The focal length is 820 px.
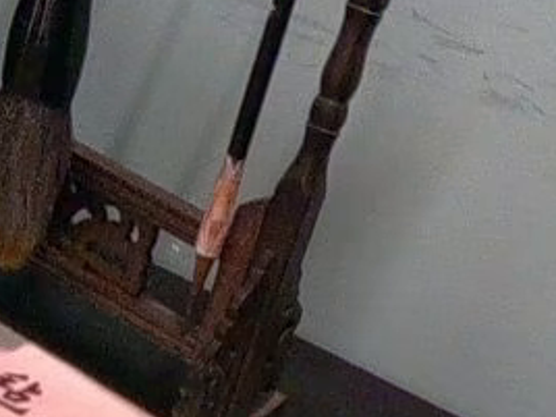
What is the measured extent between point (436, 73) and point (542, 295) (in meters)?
0.120

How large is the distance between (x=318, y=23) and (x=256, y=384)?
18.7 cm

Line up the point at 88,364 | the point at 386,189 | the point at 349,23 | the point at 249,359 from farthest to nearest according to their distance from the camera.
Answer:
the point at 386,189, the point at 88,364, the point at 249,359, the point at 349,23

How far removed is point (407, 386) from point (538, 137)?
0.150 metres

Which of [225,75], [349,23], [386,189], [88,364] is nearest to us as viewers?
[349,23]

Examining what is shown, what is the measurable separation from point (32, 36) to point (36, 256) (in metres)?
0.091

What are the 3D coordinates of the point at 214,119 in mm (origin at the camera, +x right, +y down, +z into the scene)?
(-32, -46, 450)

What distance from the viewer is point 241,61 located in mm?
437

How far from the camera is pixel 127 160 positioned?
0.477m

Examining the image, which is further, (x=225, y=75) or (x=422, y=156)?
(x=225, y=75)

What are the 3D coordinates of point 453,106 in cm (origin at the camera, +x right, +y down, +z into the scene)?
(8.4, -4.9, 39.1)

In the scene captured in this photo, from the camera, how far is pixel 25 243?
32.9 cm

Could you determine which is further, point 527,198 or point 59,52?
point 527,198

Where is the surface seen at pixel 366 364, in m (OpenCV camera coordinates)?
(0.048, 0.085, 0.438)

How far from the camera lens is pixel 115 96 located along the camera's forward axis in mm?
472

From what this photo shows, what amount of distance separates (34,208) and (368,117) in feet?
0.550

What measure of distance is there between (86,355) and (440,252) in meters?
0.176

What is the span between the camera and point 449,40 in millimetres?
386

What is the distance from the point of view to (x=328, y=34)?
414 mm

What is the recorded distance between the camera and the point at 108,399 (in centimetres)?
36.0

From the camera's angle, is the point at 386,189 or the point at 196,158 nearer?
the point at 386,189

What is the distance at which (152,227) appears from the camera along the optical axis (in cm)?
32.0

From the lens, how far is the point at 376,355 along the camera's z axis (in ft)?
1.427
